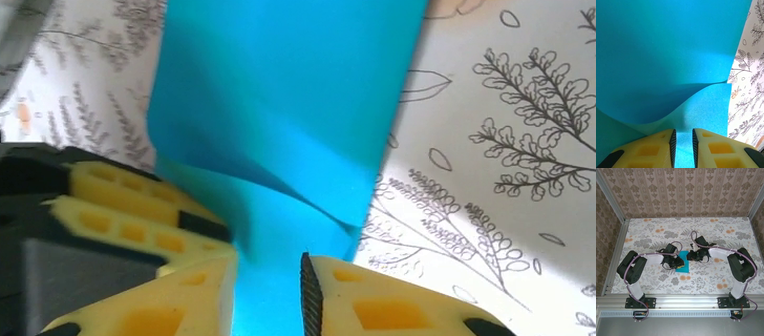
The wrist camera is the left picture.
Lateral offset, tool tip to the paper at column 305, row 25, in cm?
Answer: 1.1 to the right
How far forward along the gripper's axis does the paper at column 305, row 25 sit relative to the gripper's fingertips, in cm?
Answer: 5.1
